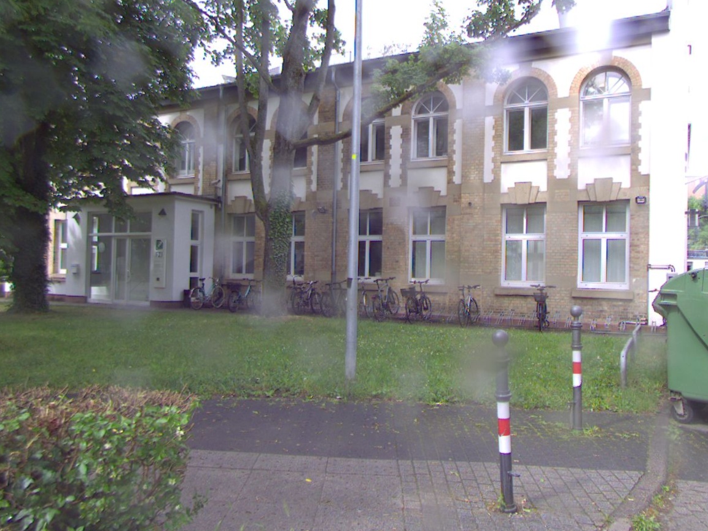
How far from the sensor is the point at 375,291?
16987 millimetres

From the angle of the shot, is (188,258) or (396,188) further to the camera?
(188,258)

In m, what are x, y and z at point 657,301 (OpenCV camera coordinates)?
(2.94, 0.33, 5.83)

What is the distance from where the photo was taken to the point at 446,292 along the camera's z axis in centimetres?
1795

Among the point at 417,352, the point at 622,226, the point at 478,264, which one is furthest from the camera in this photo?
the point at 478,264

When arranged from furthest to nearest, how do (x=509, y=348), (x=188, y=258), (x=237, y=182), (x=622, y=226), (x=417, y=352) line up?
(x=188, y=258), (x=237, y=182), (x=622, y=226), (x=509, y=348), (x=417, y=352)

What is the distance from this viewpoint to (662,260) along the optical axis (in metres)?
15.1

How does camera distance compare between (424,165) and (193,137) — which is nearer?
(424,165)

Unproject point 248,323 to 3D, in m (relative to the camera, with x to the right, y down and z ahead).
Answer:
(-2.00, 1.07, 11.60)

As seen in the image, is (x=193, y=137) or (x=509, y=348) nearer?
(x=509, y=348)

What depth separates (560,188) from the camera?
16.4 meters

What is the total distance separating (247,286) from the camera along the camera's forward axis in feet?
65.8

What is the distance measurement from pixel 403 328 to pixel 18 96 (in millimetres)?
9635

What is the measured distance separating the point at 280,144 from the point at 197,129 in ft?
33.1

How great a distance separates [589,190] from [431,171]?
455cm

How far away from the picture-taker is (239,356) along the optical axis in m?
7.72

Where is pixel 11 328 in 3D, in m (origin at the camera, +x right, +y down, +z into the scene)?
(-5.48, 0.97, 9.74)

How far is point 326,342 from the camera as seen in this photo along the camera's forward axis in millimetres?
8954

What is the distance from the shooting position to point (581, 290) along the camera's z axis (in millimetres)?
16088

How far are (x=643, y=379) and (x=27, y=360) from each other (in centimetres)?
726

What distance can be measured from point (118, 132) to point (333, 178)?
23.4 ft

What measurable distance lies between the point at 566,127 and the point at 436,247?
5105 millimetres

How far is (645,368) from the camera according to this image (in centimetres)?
762
